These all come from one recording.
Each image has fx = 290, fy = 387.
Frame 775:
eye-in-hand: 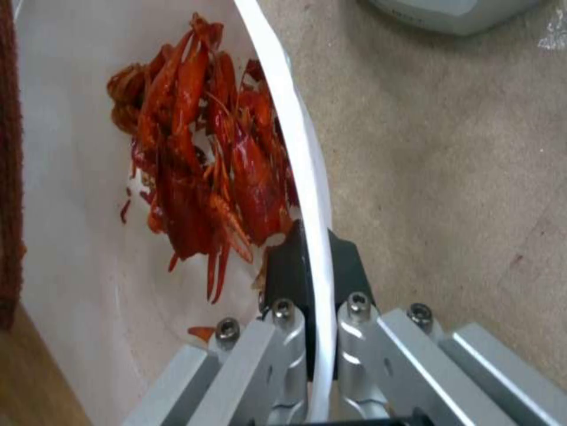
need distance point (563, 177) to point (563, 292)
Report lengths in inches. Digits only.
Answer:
7.1
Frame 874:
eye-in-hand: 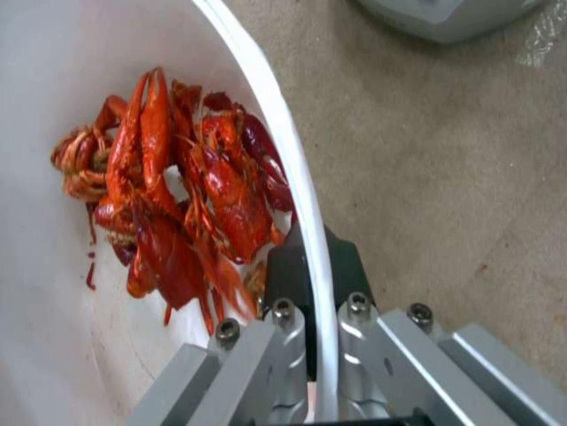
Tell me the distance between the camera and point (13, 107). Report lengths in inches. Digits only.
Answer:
7.1
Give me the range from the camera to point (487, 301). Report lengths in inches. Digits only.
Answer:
25.2
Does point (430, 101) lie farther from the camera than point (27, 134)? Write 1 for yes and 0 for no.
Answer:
1
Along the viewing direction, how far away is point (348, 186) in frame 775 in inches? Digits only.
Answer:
31.2
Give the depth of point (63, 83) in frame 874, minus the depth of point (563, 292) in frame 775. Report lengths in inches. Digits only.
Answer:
-16.0
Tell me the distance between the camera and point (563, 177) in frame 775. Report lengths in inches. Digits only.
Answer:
23.1
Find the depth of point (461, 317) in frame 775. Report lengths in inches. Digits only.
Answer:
26.8
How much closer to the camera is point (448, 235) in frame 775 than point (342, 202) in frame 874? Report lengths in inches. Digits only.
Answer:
4.2
